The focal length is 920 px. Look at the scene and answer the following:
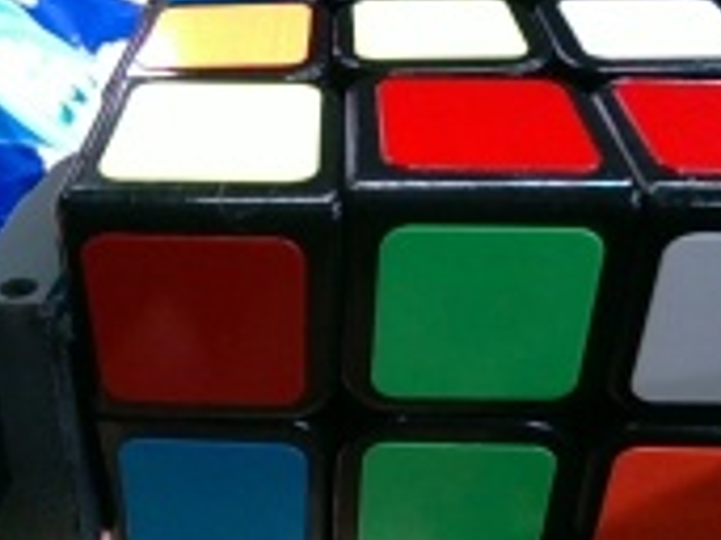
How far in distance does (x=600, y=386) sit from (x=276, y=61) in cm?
4.0

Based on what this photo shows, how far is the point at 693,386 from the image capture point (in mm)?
73

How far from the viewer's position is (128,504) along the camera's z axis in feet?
0.27

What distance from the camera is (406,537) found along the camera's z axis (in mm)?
82

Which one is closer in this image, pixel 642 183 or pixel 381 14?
pixel 642 183

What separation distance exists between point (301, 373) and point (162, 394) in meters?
0.01

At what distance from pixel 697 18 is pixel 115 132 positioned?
0.181ft

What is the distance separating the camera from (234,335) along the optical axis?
0.07 m

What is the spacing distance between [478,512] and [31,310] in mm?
41

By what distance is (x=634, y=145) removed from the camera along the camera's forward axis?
0.07 m

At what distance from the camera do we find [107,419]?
0.252ft

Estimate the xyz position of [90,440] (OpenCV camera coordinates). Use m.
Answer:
(-0.023, 0.015, 0.080)

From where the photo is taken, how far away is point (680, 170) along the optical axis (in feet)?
0.22

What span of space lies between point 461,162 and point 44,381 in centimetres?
3.7

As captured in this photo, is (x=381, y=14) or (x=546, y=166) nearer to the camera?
(x=546, y=166)

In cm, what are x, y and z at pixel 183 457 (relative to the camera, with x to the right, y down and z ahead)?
(-1.5, 1.6, 7.8)

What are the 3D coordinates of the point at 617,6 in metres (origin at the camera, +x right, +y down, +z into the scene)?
(0.025, -0.026, 0.088)

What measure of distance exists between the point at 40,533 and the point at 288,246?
3.5 cm

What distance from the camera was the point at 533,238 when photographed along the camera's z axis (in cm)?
6.7

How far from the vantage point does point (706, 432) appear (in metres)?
0.07
